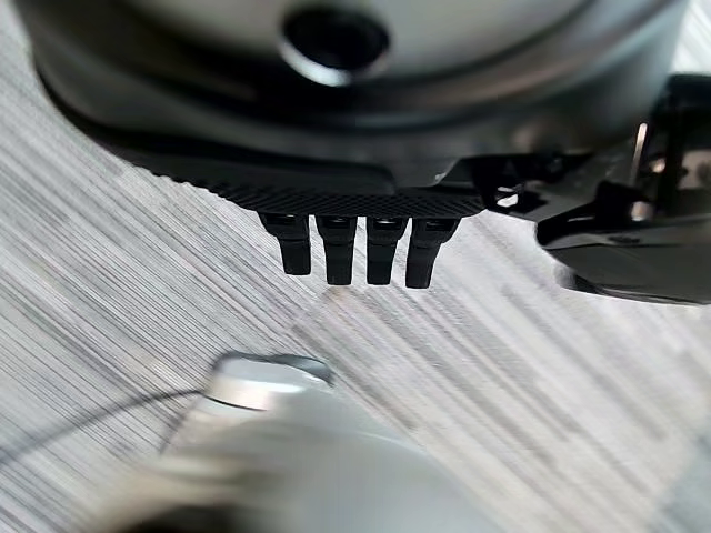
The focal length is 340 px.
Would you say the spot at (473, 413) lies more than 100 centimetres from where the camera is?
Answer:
No.
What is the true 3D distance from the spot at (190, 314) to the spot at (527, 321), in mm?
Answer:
Approximately 646 millimetres.
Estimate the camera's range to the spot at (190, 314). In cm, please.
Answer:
Approximately 58.8 centimetres.
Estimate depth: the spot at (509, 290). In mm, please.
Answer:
Approximately 686 millimetres.
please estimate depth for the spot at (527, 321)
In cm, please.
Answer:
Approximately 69.5 centimetres.
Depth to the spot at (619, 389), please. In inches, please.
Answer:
Approximately 29.3 inches.
